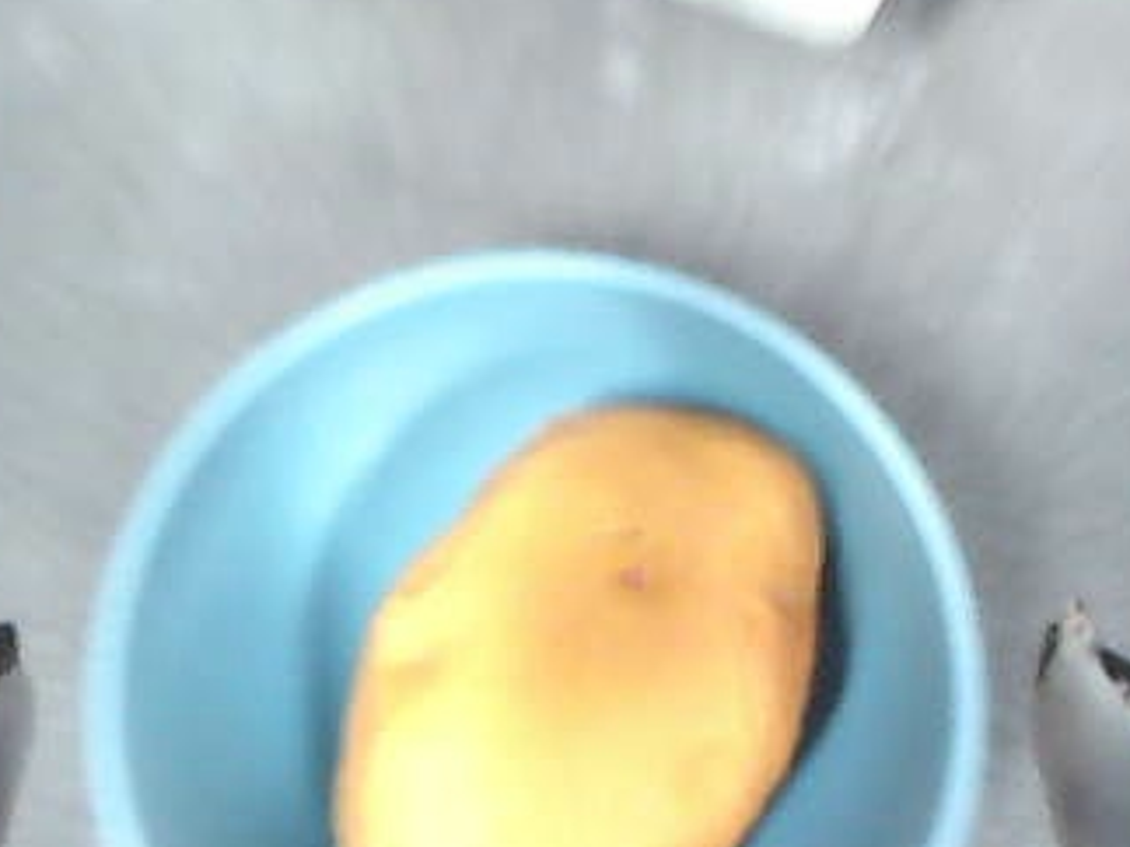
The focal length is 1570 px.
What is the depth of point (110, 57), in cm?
31.3
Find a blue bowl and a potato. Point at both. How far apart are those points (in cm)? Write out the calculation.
Blue bowl: pixel (355, 435), depth ≈ 25.3 cm
Potato: pixel (582, 684), depth ≈ 21.6 cm
Difference in the image plane ≈ 4.8 cm
Depth difference = 25.3 - 21.6 = 3.7 cm
Total distance = √(difference in the image plane² + depth difference²) = √(4.8² + 3.7²) = 6.1 cm
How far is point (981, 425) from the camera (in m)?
0.278
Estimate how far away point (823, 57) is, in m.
0.299
